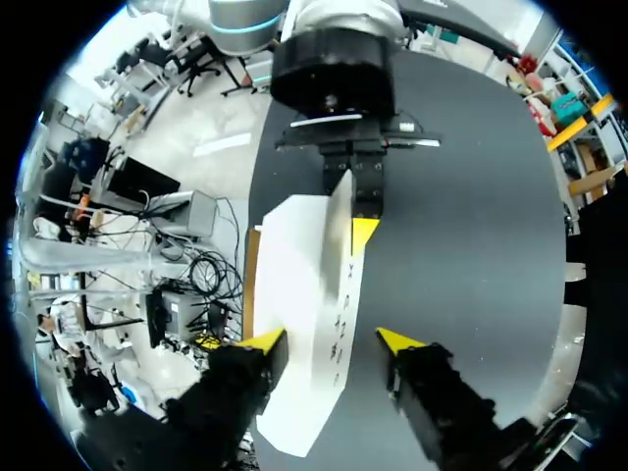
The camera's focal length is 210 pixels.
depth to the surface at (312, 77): 0.073 meters
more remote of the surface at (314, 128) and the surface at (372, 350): The surface at (372, 350)
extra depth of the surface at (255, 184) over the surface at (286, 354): 0.207 meters
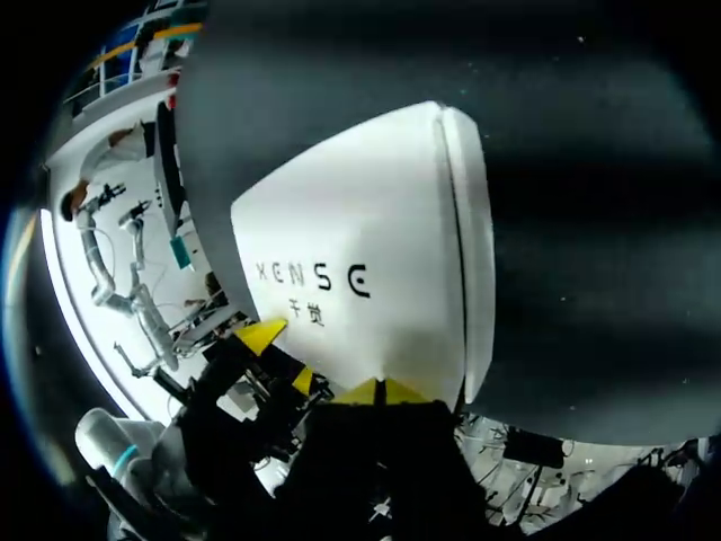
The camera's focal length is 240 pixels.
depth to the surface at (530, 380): 0.131 meters
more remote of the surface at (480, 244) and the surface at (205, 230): The surface at (205, 230)
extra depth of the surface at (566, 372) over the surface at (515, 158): 0.029 meters
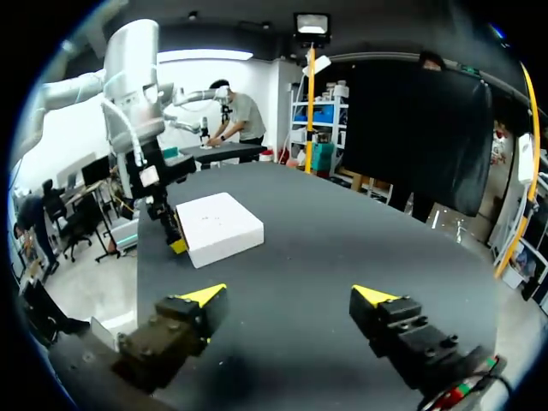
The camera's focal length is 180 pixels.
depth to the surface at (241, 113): 1.632 meters
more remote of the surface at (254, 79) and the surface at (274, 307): The surface at (254, 79)
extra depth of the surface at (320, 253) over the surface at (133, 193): 0.133 meters
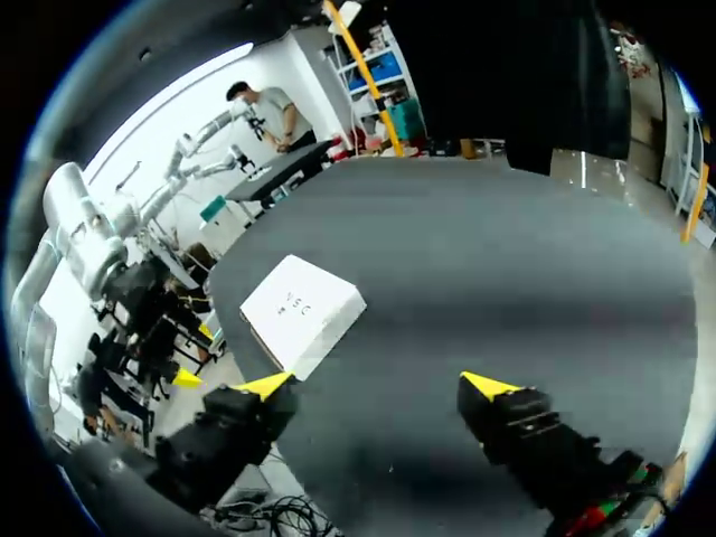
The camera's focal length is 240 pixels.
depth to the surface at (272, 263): 0.532 meters
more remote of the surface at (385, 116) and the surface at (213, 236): The surface at (213, 236)
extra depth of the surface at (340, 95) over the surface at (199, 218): 0.457 meters
